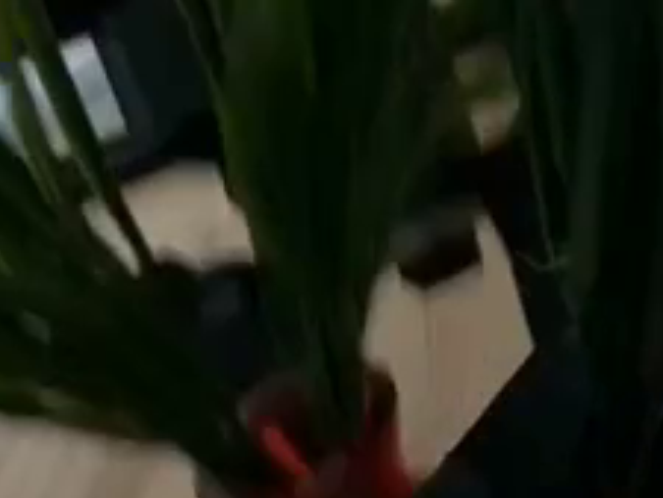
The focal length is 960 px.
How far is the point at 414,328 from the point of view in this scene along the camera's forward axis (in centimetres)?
38.6

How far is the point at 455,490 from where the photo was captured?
2.72 inches

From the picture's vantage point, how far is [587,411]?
8.2 cm

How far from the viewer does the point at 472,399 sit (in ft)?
1.088

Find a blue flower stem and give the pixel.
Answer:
(620,246)

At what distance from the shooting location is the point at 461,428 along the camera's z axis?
322mm

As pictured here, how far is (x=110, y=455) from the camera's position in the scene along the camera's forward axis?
417 mm

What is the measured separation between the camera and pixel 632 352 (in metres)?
0.077

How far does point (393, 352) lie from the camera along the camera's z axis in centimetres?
38.0
